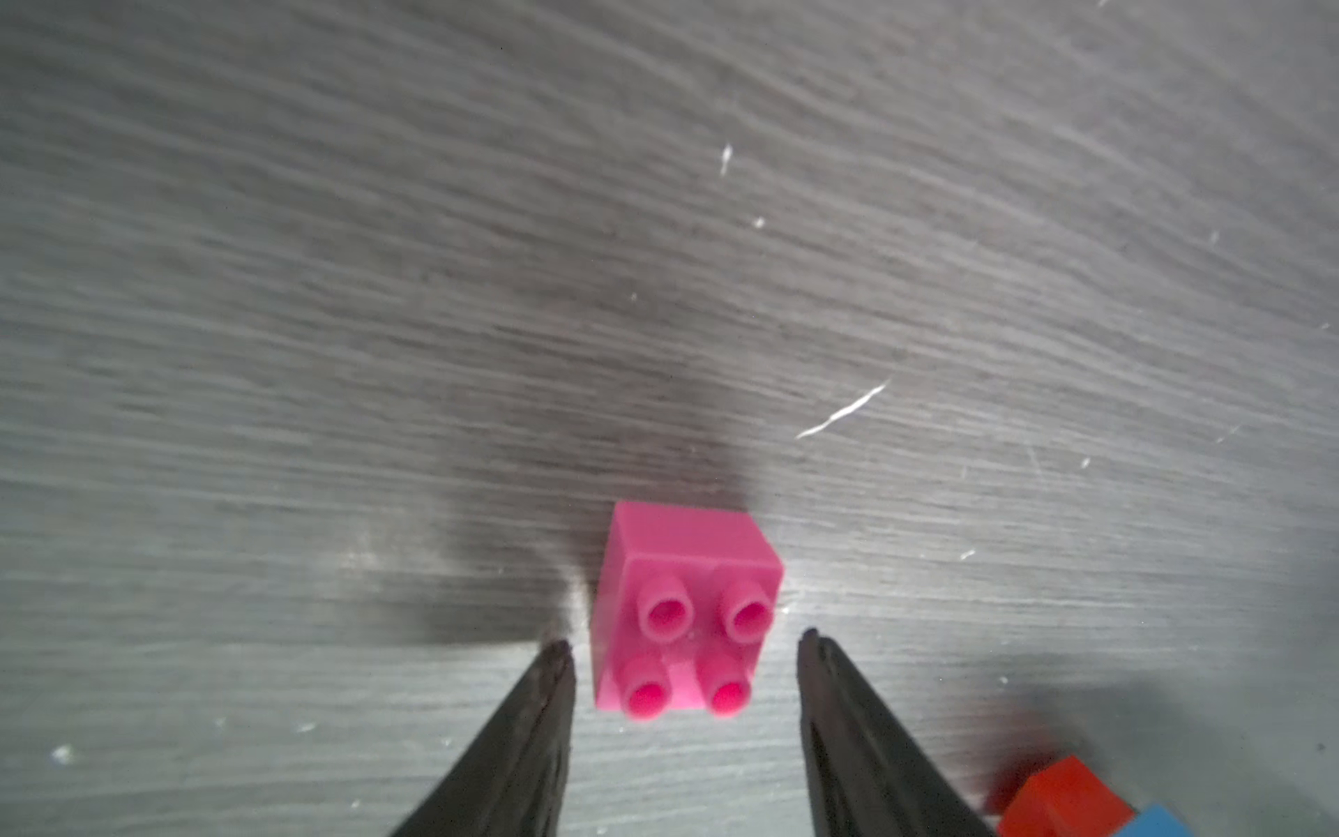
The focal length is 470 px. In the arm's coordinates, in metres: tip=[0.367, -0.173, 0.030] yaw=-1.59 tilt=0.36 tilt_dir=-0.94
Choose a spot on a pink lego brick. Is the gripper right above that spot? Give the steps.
Pink lego brick: at (690, 577)
Going straight down, the gripper lands at: (682, 667)
Offset right in the image ≈ 0.001 m
Offset up in the image ≈ 0.022 m
Image right, in the arm's axes = (cos(yaw), sin(yaw)) = (cos(-1.59), sin(-1.59)) = (-0.019, -1.000)
Image up, in the arm's axes = (-sin(yaw), cos(yaw)) = (1.000, -0.019)
Move = offset right × image right + offset up × image up = 0.001 × (-0.019, -1.000) + 0.022 × (1.000, -0.019) = (0.022, -0.001) m
Goal = tip + move = (0.367, -0.173) + (0.022, -0.001) = (0.389, -0.174) m
Length of the move = √(0.022² + (-0.001)²) = 0.022 m
Lined up (within 0.02 m)? 0.022 ≥ 0.02, so no
